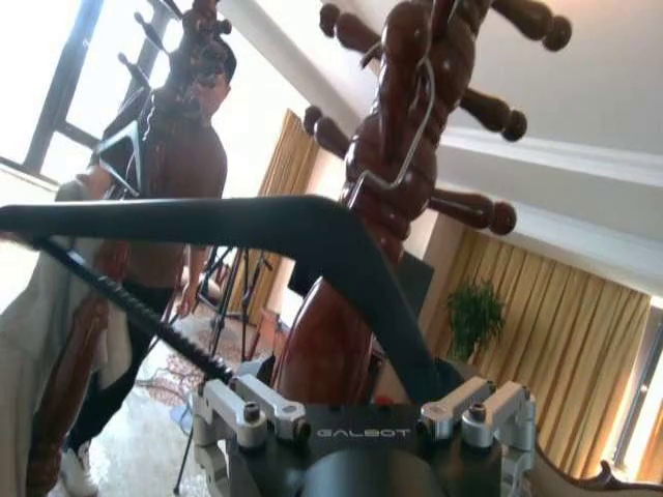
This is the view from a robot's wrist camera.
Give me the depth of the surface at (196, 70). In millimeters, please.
1002 millimeters
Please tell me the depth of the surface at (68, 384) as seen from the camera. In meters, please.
0.910 meters
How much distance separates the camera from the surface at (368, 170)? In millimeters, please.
323 millimeters
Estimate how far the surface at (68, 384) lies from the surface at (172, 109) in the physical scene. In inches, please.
25.4 inches
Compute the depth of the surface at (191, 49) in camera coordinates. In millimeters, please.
981 millimeters
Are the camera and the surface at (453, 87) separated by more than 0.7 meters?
no
